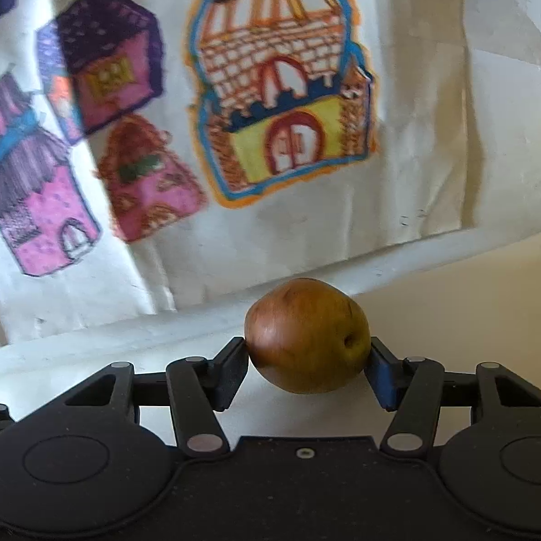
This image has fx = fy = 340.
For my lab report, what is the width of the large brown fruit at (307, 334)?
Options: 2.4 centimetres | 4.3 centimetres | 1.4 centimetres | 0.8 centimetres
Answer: 4.3 centimetres
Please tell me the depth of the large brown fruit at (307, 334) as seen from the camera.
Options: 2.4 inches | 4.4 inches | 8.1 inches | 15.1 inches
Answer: 4.4 inches
